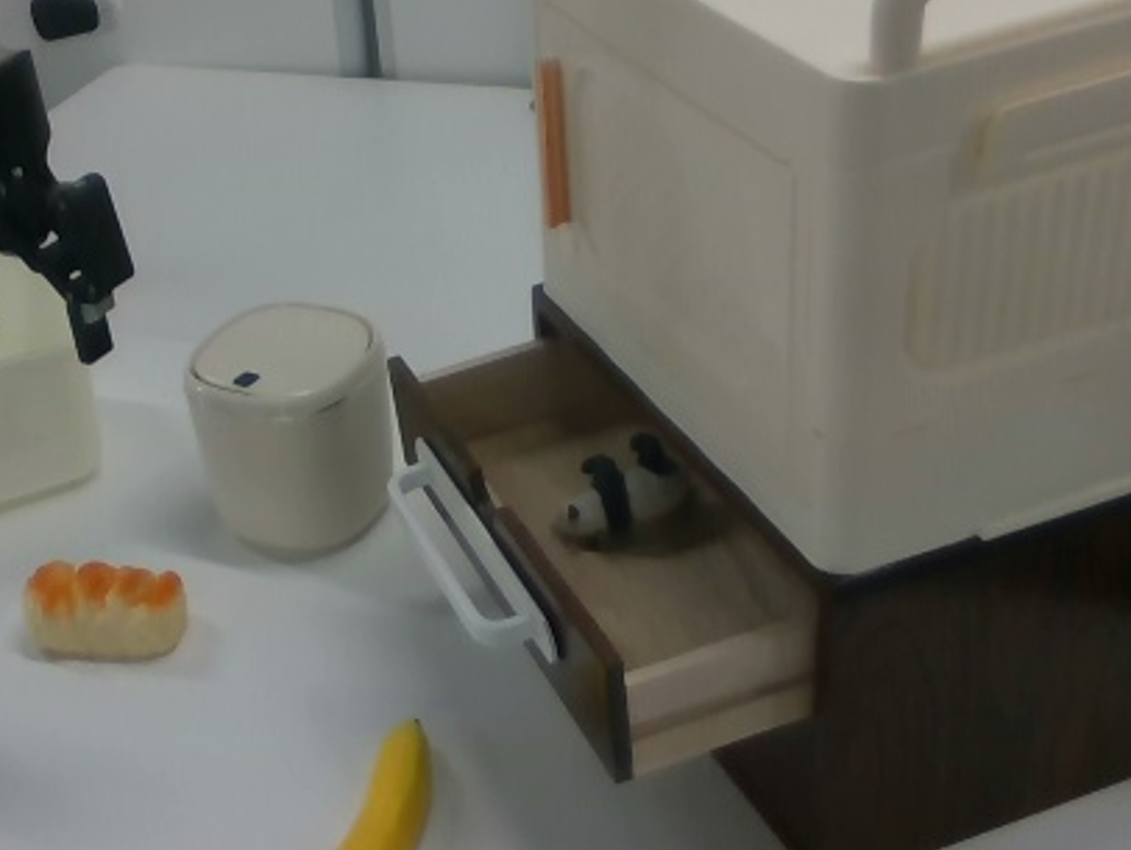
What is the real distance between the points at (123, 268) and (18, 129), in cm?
8.8
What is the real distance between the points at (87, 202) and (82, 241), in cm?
2.0
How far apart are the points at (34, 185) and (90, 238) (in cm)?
4.2
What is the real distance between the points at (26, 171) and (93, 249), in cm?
5.2
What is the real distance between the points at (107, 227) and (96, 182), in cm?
2.3
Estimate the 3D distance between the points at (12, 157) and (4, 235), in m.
0.05
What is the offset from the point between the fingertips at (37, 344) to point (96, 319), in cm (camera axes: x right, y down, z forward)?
3.9, -1.0, -4.7
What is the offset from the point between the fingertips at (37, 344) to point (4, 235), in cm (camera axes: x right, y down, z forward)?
-0.7, -5.3, -6.1
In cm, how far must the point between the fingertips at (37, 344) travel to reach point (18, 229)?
8.5
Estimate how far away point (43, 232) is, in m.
0.89
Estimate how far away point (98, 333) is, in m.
0.90
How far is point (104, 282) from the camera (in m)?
0.87
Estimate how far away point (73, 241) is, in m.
0.86
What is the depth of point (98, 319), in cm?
89.7
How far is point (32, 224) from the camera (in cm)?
87.7
